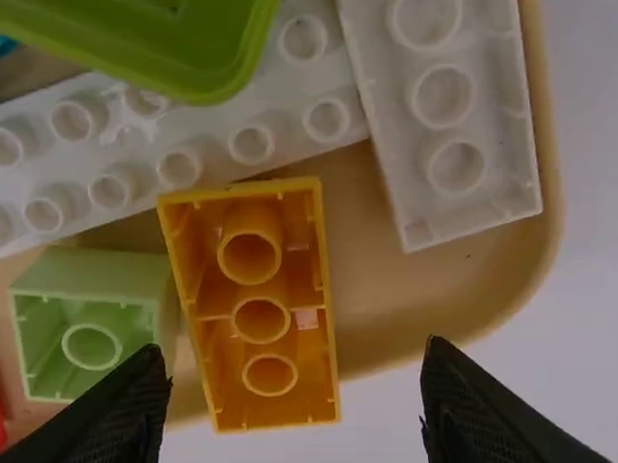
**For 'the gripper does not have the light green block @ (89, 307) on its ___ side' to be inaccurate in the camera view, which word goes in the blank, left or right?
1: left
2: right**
1

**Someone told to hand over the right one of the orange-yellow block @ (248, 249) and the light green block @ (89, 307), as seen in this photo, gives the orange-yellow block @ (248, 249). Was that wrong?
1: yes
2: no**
2

